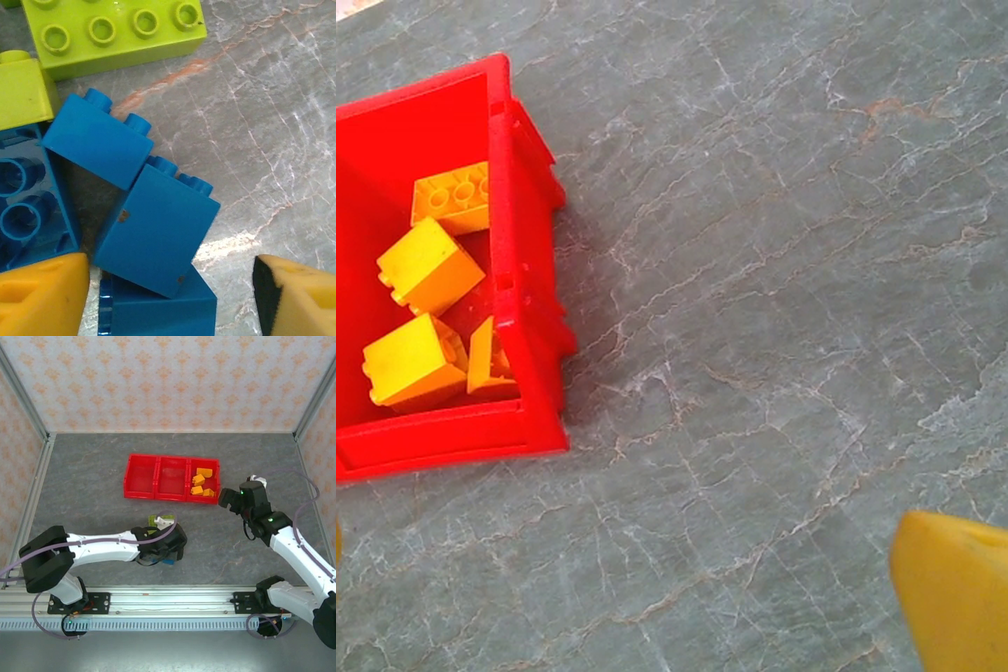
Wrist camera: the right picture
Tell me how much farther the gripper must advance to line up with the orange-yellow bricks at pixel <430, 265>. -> 7.8 inches.
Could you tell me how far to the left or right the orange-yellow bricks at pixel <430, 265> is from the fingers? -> Around 3.8 inches to the left.
